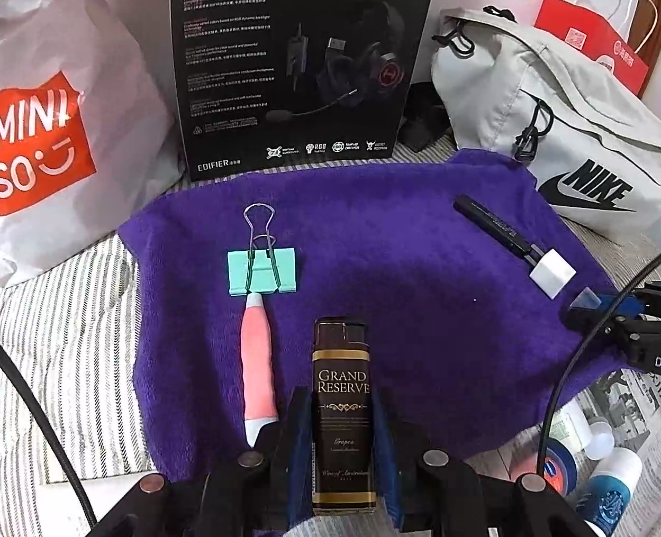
If I'm looking through this camera, how far away is the purple towel at <400, 264>?

22.4 cm

If I'm looking through this camera, how far away is the pink utility knife at <257, 364>?

15.4 cm

If I'm looking through this camera, how far away is the lighter at <343, 411>?

10.9 cm

If I'm looking through this camera, how far away is pixel <496, 68>?

23.7 cm

If I'm looking through this camera, how far away is pixel <514, 267>?

23.7 cm

